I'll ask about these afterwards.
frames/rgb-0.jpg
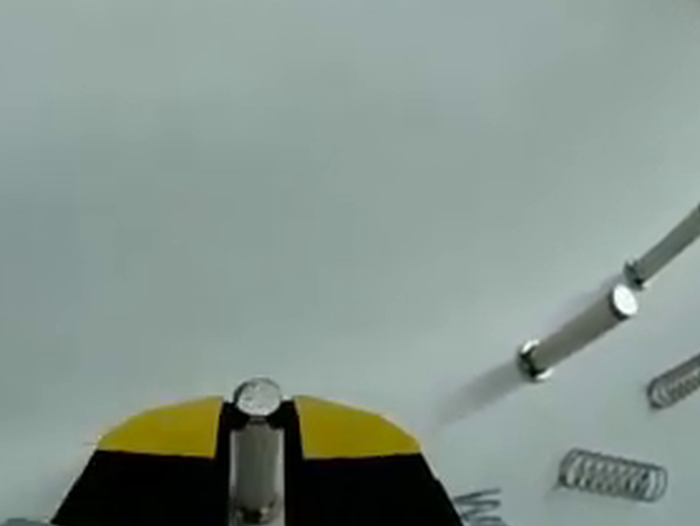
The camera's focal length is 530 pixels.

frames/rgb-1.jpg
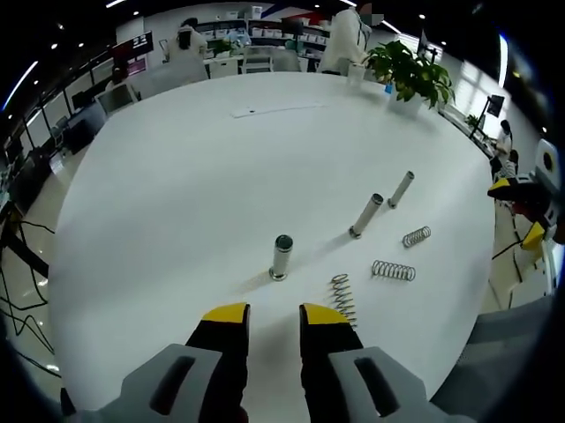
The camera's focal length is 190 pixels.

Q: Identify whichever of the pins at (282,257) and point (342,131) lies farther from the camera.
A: point (342,131)
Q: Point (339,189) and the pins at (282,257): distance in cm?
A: 15.1 centimetres
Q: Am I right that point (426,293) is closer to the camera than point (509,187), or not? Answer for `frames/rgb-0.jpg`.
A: yes
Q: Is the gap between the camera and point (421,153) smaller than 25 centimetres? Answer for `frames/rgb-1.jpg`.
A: no
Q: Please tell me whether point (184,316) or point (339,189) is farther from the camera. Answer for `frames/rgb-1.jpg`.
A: point (339,189)
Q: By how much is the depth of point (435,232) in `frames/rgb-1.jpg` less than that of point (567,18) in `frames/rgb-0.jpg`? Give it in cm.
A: 16.7 centimetres
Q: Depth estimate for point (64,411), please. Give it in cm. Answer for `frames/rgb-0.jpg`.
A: 15.3 centimetres
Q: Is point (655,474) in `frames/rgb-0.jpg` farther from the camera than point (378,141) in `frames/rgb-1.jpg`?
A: no
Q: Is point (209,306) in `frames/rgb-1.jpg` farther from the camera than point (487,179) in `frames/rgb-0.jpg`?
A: no
